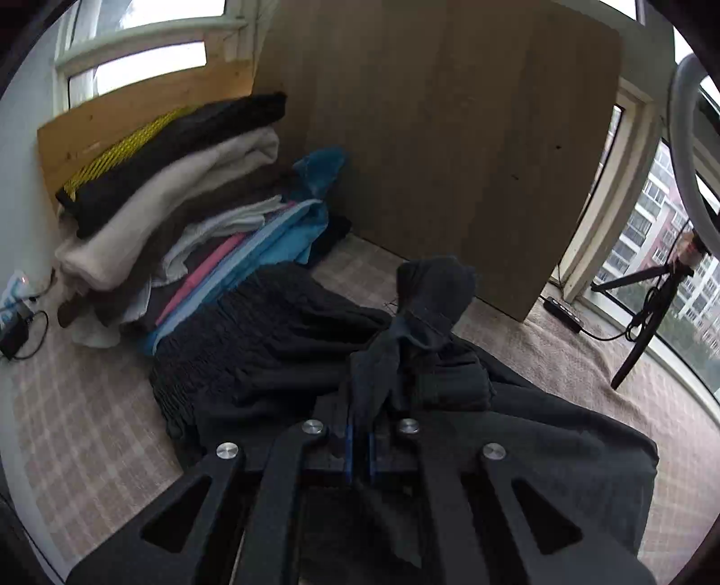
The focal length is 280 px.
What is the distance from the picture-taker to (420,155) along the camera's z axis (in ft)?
0.928

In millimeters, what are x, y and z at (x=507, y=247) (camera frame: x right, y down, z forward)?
(169, -62, 275)

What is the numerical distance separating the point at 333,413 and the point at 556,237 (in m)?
0.290

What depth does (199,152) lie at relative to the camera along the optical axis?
17.7 cm

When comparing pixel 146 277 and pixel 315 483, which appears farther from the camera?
pixel 146 277

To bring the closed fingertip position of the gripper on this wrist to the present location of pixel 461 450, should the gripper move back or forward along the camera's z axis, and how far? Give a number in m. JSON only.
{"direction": "back", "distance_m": 0.060}

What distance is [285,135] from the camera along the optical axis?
363 mm

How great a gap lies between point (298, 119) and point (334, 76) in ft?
0.288

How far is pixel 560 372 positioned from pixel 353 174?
0.388 metres

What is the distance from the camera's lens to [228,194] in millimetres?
229

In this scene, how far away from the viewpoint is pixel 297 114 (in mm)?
336

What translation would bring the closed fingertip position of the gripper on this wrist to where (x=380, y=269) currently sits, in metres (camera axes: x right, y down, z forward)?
(0.028, -0.079, 0.222)

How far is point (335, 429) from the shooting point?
80 millimetres

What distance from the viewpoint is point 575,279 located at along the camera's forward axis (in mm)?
352

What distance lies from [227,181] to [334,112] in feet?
0.622

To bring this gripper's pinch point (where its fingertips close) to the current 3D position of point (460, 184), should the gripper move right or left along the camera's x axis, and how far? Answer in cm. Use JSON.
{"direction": "right", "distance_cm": 11.4}

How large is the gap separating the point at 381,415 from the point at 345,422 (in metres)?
0.014

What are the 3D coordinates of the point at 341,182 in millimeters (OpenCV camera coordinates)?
(-22, -166, 355)

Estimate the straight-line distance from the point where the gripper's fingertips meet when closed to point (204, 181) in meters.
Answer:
0.212

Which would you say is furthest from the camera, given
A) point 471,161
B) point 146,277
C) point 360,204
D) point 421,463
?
point 360,204

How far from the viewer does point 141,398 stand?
0.633ft

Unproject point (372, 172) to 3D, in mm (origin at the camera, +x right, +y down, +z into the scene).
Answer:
(19, -166, 325)

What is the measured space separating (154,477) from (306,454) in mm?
199

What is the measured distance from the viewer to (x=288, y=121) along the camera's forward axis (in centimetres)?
34.8

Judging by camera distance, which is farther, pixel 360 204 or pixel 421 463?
pixel 360 204

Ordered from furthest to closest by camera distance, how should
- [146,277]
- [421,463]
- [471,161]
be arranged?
[471,161], [146,277], [421,463]

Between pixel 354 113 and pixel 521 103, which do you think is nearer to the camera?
pixel 521 103
